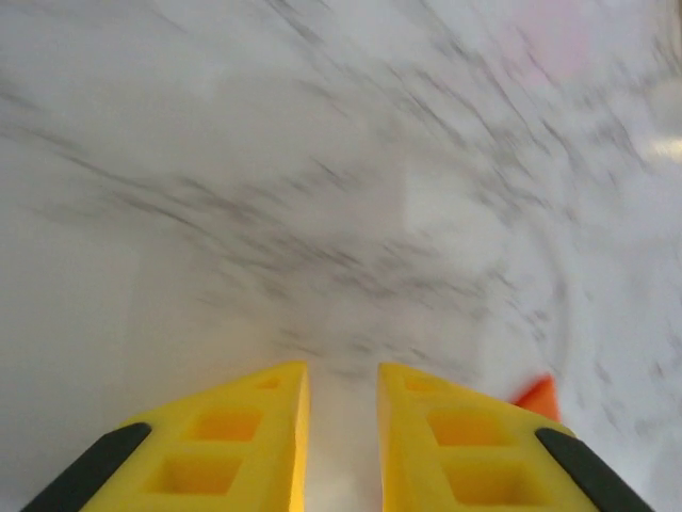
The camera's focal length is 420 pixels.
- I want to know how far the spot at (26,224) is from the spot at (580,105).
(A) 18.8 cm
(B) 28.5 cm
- (A) 18.8 cm
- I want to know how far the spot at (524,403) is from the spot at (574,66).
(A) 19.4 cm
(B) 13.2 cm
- (B) 13.2 cm
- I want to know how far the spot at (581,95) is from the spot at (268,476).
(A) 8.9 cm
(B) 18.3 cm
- (B) 18.3 cm
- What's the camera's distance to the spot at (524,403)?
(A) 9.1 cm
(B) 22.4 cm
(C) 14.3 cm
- (C) 14.3 cm
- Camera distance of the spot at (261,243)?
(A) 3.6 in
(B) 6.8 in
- (A) 3.6 in
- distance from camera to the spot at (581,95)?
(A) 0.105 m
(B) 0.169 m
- (B) 0.169 m
